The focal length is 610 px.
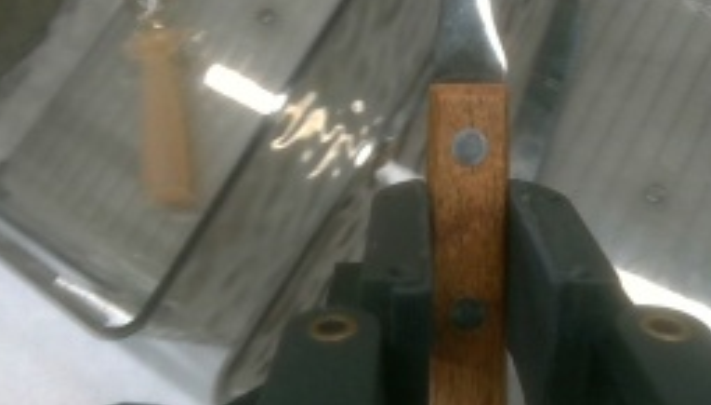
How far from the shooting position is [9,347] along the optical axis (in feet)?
0.866

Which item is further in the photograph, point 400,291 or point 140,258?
point 140,258

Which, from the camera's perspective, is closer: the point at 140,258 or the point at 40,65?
the point at 140,258

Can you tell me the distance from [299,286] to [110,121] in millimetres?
163

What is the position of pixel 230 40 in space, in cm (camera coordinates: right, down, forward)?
(-5.6, -7.4, 28.1)

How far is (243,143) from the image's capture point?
0.265m

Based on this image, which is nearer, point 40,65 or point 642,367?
point 642,367

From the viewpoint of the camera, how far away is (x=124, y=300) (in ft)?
0.844

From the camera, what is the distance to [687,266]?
0.673 feet

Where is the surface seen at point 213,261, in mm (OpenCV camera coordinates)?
(-42, 17, 185)

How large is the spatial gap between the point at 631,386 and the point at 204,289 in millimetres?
147

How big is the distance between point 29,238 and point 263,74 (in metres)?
0.124

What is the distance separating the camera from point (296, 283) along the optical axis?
0.164 metres

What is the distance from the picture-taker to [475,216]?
0.086m

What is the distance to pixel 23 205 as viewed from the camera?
28.2 centimetres

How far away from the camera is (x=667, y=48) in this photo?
230 mm

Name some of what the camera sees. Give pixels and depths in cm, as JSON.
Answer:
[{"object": "wooden-handled spoon", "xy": [165, 132], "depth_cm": 26.0}, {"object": "utensil", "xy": [469, 174], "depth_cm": 8.5}]

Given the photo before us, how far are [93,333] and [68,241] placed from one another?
0.140 ft
